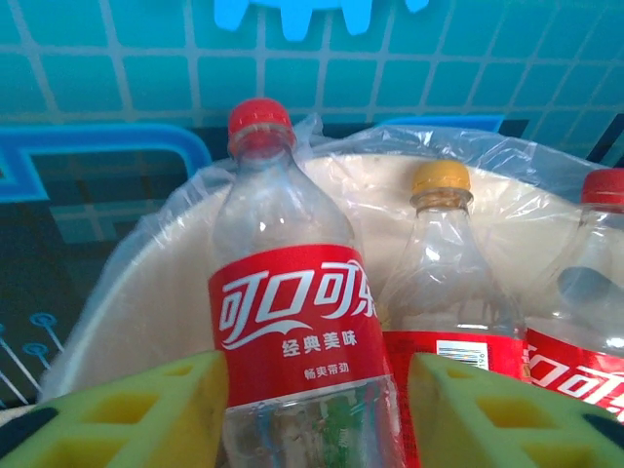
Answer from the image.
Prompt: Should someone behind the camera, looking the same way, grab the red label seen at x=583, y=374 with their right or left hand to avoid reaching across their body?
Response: right

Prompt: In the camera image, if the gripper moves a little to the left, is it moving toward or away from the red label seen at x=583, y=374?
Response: away from

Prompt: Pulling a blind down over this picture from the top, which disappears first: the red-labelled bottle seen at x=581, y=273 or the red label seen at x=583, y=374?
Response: the red-labelled bottle

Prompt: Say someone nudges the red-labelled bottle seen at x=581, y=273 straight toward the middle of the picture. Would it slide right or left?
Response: left

